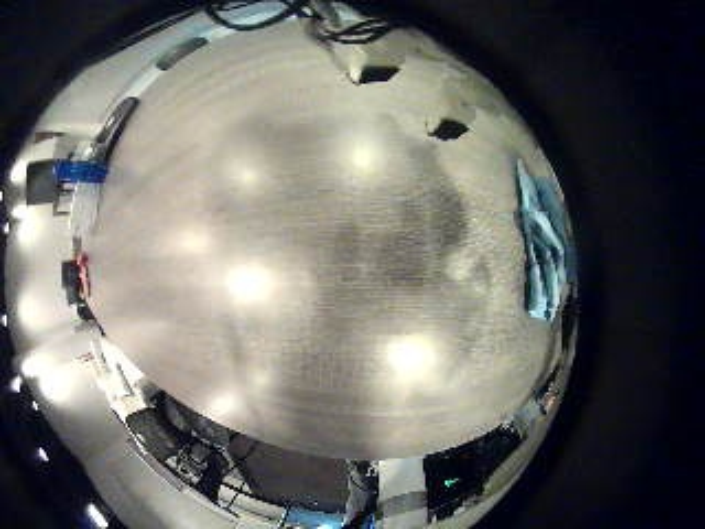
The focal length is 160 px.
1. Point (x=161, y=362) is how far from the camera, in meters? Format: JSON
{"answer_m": 0.23}
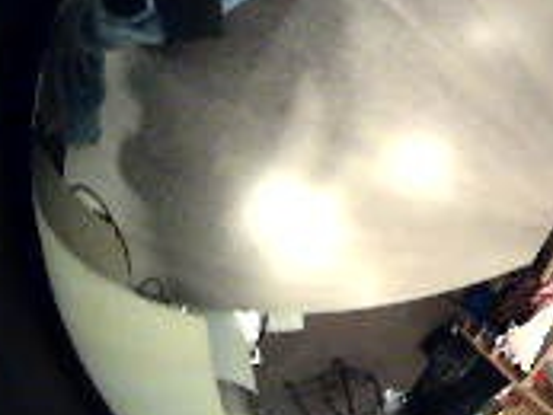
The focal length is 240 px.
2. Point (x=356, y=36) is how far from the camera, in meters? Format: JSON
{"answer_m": 0.16}
